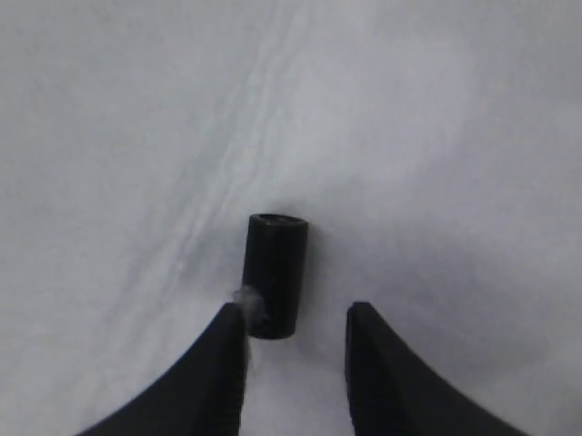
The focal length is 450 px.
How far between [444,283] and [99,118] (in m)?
0.119

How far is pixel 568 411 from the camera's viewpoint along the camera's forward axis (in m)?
0.148

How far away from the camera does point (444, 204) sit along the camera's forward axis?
0.456 ft

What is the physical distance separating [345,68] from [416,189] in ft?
0.142

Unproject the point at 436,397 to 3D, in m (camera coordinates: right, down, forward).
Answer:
(0.022, 0.032, 0.072)

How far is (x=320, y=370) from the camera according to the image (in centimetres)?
14.6

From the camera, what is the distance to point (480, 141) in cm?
13.7

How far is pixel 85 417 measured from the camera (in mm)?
148

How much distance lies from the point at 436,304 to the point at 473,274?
0.015 metres

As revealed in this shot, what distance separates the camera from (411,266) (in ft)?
0.464

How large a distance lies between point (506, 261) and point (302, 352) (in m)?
0.072

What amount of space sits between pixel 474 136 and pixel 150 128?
0.099 m

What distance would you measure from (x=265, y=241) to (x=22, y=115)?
0.276 ft

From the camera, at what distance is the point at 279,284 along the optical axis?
12.7 cm

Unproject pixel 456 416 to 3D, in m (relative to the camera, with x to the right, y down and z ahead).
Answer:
(0.024, 0.033, 0.067)

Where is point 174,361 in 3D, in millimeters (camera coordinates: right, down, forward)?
(-41, 53, 145)

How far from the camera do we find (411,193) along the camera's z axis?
13.8 centimetres

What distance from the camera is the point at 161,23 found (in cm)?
13.2
